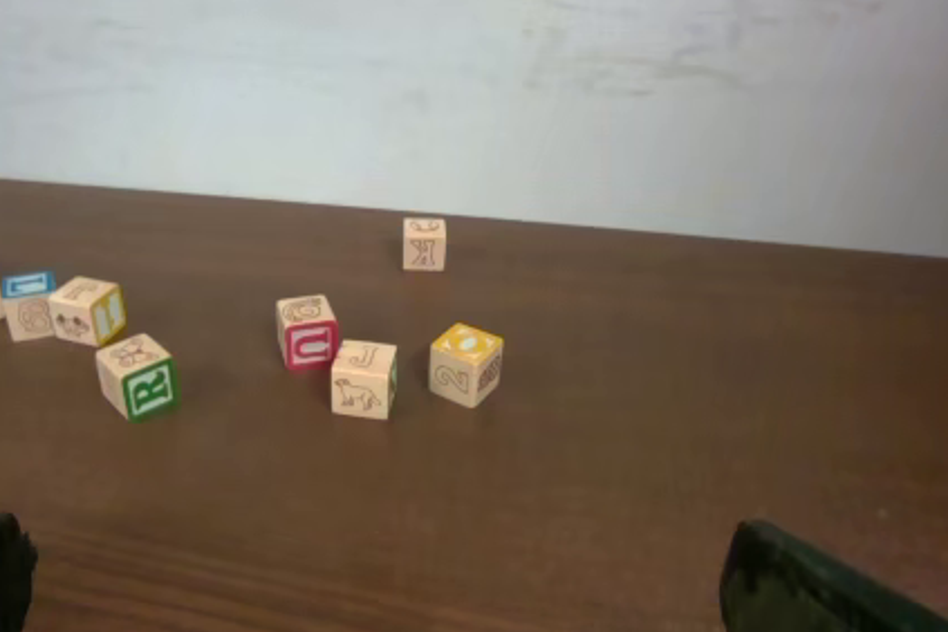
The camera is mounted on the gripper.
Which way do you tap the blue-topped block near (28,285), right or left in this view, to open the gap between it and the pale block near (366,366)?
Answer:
Left
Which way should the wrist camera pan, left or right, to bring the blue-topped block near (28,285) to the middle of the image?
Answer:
Left
